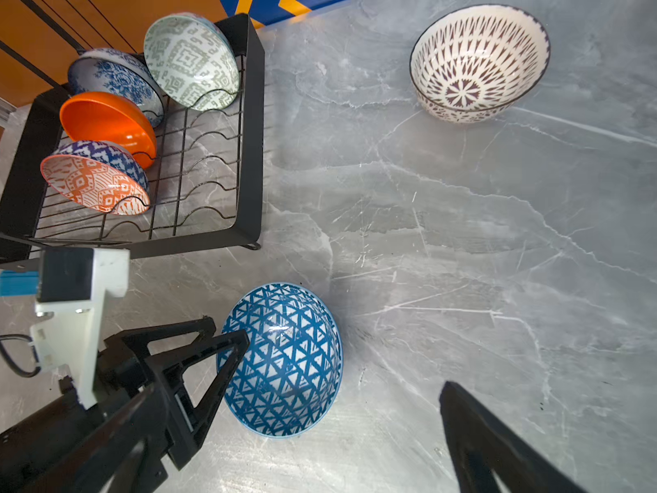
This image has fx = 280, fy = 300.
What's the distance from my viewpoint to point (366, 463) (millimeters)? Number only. 254
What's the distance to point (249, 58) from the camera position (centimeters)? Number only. 32.6
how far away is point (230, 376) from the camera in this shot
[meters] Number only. 0.210
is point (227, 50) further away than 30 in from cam nope
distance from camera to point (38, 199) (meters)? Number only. 0.406
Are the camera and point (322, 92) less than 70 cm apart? yep
